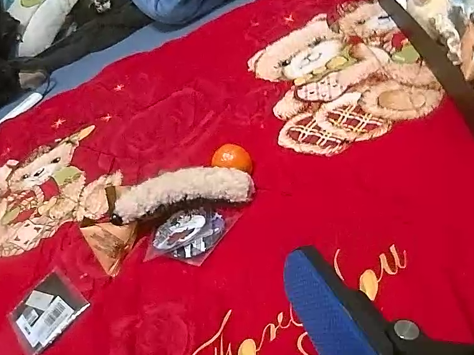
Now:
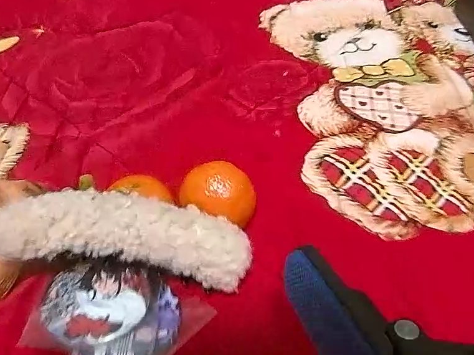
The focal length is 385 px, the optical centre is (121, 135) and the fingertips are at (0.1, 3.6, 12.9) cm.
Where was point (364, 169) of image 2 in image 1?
[312, 126]
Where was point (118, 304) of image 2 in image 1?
[191, 222]
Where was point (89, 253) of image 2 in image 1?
[171, 202]
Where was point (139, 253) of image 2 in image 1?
[194, 193]
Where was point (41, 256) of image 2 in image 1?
[147, 211]
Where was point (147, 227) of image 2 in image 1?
[195, 178]
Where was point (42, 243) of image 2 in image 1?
[147, 203]
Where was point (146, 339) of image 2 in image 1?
[208, 234]
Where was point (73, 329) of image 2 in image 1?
[171, 240]
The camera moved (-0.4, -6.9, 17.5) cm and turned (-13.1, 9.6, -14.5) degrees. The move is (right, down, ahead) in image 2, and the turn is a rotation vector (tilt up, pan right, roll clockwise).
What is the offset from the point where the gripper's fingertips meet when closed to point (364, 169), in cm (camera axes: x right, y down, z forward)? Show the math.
Same point in image 1: (312, 126)
Lens distortion: too large to triangulate
Depth ≈ 18.9 cm
Right of the camera ≈ 13.9 cm
Down from the camera ≈ 2.0 cm
Offset = (right, down, depth) - fingertips = (13.9, 2.0, 18.9) - (0.1, 3.6, 12.9) = (13.8, -1.6, 6.0) cm
Between the fingers? no
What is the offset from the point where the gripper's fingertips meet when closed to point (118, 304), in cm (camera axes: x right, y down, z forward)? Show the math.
Same point in image 1: (191, 222)
Lens distortion: noticeable, but triangulation still works here
Without the rotation = (191, 222) rotated by (13.1, -9.6, 14.5) degrees = (113, 139)
Shift in y = 139 - 304 = -165 px
Pixels from centre = 139 - 135 = 4 px
Depth = (focal length × move down - pixels from centre × move ahead) / shift = (385 × (-6.9) - 4 × 17.5) / (-165) = (-2656.5 - 70) / (-165) = -2726.5 / (-165) = 16.5 cm
Right of the camera ≈ -0.2 cm
Down from the camera ≈ 7.8 cm
Offset = (right, down, depth) - fingertips = (-0.2, 7.8, 16.5) - (0.1, 3.6, 12.9) = (-0.3, 4.2, 3.6) cm
Between the fingers? no
